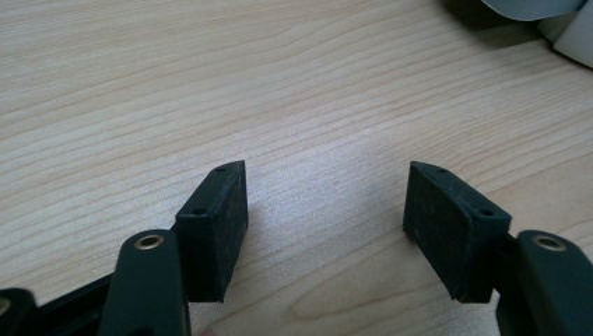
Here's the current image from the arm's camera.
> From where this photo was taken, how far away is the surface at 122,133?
approx. 5.0in
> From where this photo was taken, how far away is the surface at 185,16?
approx. 6.7in
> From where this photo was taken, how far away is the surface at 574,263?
approx. 2.2in
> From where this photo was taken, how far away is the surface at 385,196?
approx. 4.5in
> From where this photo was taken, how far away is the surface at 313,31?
approx. 6.4in
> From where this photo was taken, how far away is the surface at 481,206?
approx. 2.6in
